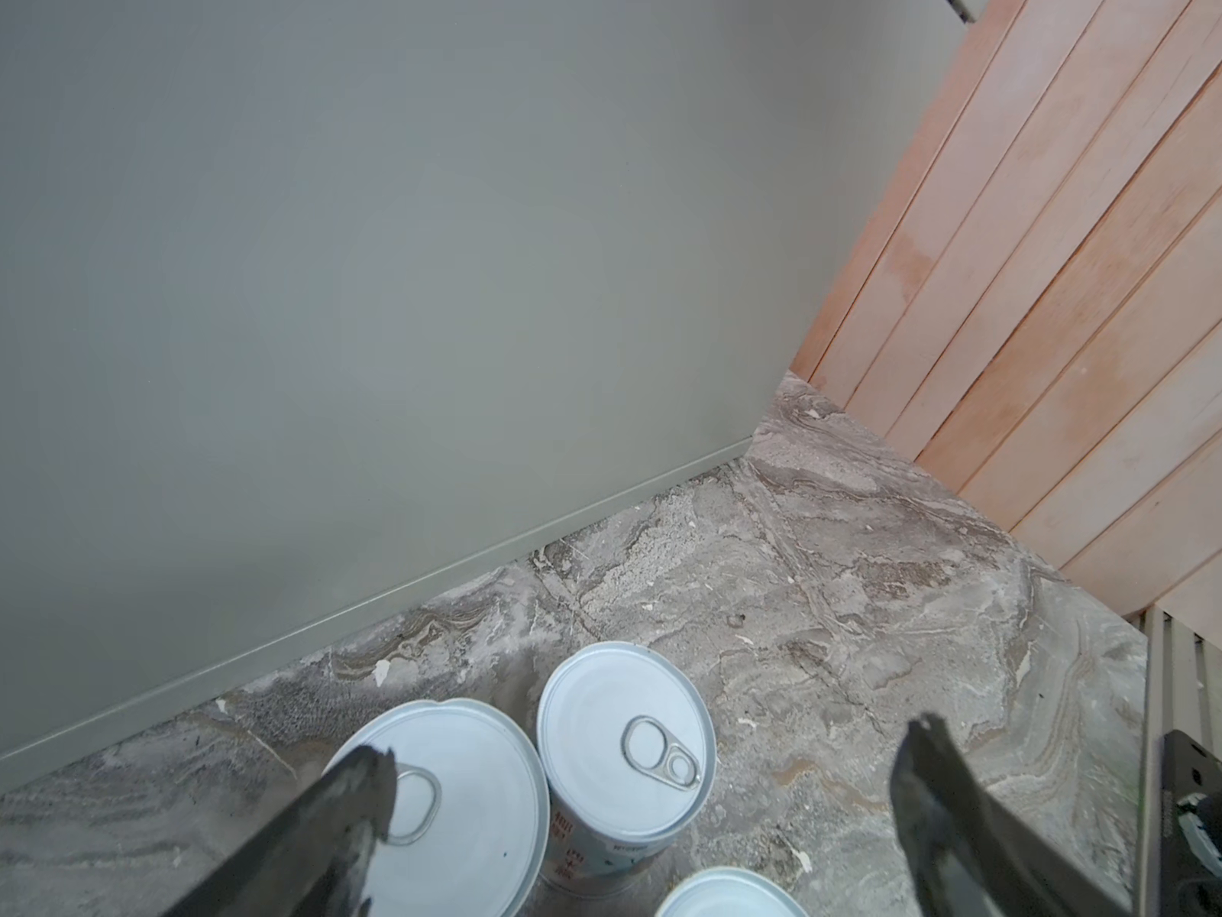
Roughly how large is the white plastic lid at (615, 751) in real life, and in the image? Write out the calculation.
Physical size ≈ 7.1 cm
Endpoints: (566, 804), (685, 678)
Apparent size = sqrt((685 - 566)^2 + (804 - 678)^2) = 173 px
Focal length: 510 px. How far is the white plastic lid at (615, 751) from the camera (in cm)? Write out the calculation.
Distance from the camera = focal length * physical size / apparent size = 510 * 7.1 / 173 = 20.9 cm
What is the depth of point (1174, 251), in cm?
51.3
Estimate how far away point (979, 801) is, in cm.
7.4
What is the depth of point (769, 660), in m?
0.34
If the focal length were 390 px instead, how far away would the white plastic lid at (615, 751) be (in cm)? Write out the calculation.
Distance from the camera = focal length * physical size / apparent size = 390 * 7.1 / 173 = 16.0 cm
